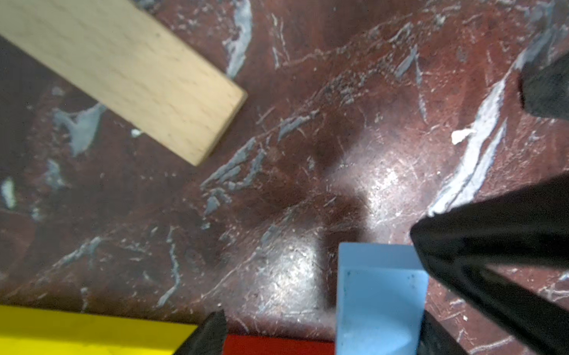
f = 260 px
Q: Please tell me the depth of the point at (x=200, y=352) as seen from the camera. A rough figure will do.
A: Estimated at 0.08 metres.
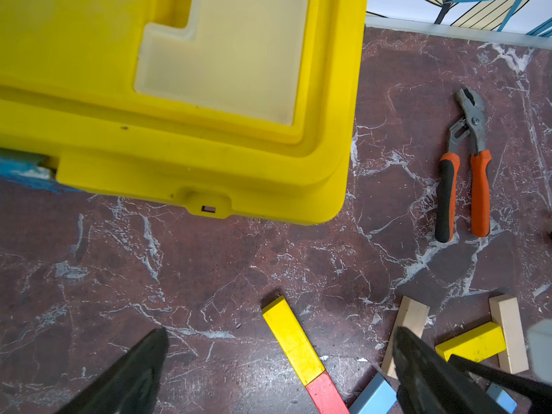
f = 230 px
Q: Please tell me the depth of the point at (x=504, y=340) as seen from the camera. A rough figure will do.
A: Estimated at 0.30 metres.
